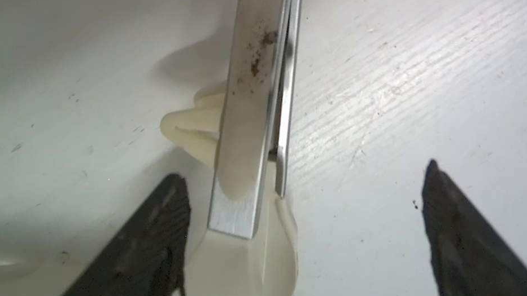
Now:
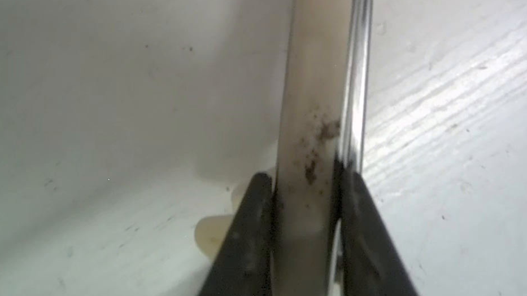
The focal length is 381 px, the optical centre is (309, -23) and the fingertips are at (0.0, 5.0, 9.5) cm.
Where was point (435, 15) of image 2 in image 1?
out of view
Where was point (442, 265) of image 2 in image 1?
[378, 149]
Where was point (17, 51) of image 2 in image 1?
out of view
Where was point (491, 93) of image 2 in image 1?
[413, 18]
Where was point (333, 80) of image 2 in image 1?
[274, 1]
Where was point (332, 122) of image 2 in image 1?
[272, 31]
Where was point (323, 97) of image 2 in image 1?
[267, 14]
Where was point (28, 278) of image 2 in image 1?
[58, 170]
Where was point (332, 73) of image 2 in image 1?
out of view
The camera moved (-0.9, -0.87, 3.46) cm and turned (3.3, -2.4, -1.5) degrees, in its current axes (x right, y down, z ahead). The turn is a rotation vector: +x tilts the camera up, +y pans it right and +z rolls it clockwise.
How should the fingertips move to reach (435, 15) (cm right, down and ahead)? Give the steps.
Match in image 1: out of view, so can't triangulate
Depth ≈ 11.8 cm
Right of the camera = (x - centre x) × depth / focal length = (435 - 309) × 11.8 / 381 = 3.9 cm
Down from the camera = (y - centre y) × depth / focal length = (15 - (-23)) × 11.8 / 381 = 1.2 cm
From the fingertips = (right, down, depth) - fingertips = (3.9, 1.2, 11.8) - (0.0, 5.0, 9.5) = (3.9, -3.8, 2.3) cm
Between the fingers? no
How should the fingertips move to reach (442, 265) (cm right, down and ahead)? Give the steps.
Match in image 1: (378, 149)
Lens distortion: small
Corrected for the turn = (378, 149) rotated by (-3.3, 2.4, 1.5) degrees = (392, 180)
Shift in y = 180 - 265 = -85 px
Pixels from centre = 180 - (-23) = 203 px
Depth = (focal length × move down - pixels from centre × move ahead) / shift = (381 × (-0.87) - 203 × 3.46) / (-85) = (-331.47 - 702.38) / (-85) = -1033.85 / (-85) = 12.2 cm
Right of the camera ≈ 4.2 cm
Down from the camera ≈ 8.7 cm
From the fingertips = (right, down, depth) - fingertips = (4.2, 8.7, 12.2) - (0.0, 5.0, 9.5) = (4.2, 3.7, 2.7) cm
Between the fingers? no
